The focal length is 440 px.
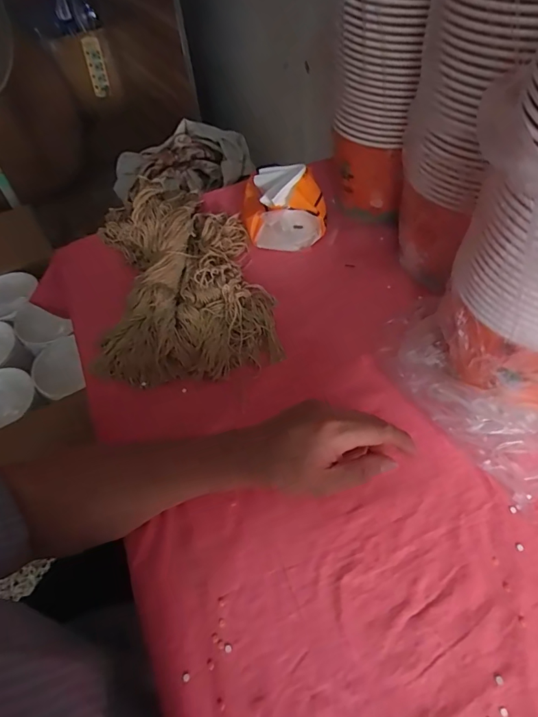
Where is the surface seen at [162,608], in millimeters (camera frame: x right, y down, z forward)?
(-96, 225, 398)

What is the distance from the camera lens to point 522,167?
0.269 m

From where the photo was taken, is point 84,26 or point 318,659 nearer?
point 318,659

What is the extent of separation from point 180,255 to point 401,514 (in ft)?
1.386

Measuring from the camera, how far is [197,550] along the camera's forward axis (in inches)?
16.55

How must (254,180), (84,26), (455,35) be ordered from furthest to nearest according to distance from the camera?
1. (84,26)
2. (254,180)
3. (455,35)

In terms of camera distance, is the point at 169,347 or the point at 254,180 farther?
the point at 254,180

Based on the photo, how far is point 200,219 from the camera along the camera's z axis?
0.678m

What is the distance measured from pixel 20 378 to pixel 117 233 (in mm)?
493

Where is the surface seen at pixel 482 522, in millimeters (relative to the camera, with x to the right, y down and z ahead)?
(202, 155, 418)

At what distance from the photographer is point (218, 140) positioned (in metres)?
1.150

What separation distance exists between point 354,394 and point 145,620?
1.018 feet

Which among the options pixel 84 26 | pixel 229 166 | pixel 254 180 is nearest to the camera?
pixel 254 180

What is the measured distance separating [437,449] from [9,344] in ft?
3.190

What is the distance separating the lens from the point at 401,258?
61.8 centimetres

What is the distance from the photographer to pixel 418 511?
16.78 inches

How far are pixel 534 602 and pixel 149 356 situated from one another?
0.461 metres

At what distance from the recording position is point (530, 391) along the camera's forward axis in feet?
1.396

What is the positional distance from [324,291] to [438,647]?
41.9 cm

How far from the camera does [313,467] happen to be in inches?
14.99

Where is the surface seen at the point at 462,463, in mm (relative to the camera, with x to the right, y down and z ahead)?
(199, 107, 453)

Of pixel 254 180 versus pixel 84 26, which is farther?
pixel 84 26

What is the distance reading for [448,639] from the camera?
0.364 m
